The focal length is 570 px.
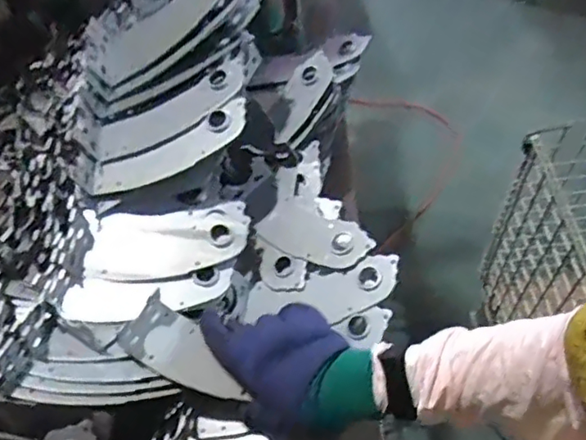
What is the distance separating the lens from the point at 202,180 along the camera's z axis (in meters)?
0.67

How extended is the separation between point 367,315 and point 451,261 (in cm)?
125.6

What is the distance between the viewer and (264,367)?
1.708ft

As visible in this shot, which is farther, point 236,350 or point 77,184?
point 77,184

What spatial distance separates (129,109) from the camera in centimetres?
67.7

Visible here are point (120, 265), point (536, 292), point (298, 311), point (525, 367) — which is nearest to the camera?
point (525, 367)

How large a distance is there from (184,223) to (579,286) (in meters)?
0.62

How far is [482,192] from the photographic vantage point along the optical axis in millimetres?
1565

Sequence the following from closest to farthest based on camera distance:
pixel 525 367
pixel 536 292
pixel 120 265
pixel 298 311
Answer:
pixel 525 367, pixel 298 311, pixel 120 265, pixel 536 292

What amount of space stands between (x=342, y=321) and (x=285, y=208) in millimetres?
156

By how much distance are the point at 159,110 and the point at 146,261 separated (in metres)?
0.16

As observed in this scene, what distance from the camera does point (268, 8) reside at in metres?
0.94

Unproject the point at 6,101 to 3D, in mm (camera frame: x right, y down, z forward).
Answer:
(-387, -152, 859)

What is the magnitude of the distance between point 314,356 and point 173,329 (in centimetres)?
15.4

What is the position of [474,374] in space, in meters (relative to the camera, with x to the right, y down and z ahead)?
(0.142, 0.121, 0.426)

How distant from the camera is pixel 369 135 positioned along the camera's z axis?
1751 millimetres

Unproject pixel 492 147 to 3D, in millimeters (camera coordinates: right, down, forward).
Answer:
(493, -169, 1426)

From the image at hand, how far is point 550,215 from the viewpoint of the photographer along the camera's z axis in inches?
37.74

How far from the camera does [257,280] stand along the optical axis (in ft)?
2.10

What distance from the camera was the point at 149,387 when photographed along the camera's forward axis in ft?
1.80

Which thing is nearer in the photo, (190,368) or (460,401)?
(460,401)

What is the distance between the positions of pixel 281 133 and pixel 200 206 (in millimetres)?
153
